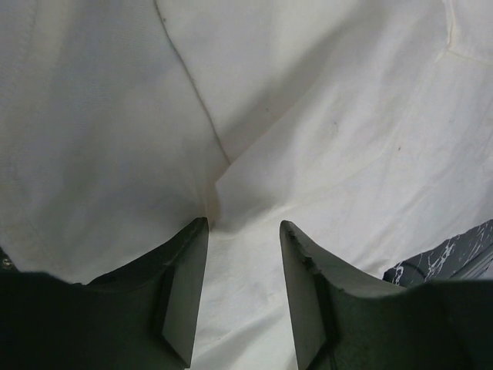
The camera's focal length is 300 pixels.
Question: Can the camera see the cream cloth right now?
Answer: yes

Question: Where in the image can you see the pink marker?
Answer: can't see any pink marker

